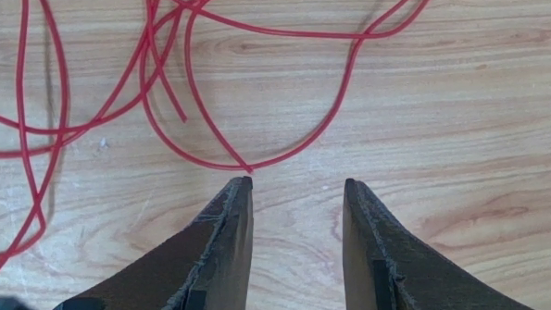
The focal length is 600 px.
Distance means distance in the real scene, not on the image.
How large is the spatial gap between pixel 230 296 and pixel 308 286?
14.9cm

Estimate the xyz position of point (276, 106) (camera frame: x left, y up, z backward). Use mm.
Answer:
(-1, 19, -230)

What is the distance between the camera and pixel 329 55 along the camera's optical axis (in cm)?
23.1

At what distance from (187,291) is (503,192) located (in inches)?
8.12

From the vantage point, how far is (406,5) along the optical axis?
0.767 ft

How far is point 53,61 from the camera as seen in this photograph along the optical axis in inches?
8.31

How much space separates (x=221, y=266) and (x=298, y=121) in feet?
0.47

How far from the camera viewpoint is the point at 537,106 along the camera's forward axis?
0.830 ft

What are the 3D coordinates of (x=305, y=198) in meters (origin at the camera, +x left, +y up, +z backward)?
(-0.012, -0.017, -0.238)

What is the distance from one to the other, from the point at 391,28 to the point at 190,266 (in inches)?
6.62

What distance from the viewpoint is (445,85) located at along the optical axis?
0.24m

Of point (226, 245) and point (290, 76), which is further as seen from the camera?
point (290, 76)

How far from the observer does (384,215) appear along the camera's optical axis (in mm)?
118

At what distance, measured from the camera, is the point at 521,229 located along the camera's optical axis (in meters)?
0.26

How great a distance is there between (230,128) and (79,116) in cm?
5.4

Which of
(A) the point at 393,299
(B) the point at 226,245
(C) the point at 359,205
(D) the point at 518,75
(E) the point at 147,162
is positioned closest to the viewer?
(A) the point at 393,299

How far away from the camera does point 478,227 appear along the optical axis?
257 mm

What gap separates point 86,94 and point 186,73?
1.42 inches

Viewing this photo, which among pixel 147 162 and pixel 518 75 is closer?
pixel 147 162

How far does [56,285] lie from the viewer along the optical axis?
8.84 inches

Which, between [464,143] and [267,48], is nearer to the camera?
[267,48]

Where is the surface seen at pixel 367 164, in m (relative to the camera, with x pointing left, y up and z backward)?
(-0.037, -0.003, -0.241)

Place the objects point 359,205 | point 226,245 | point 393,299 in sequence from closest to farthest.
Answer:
point 393,299 < point 226,245 < point 359,205
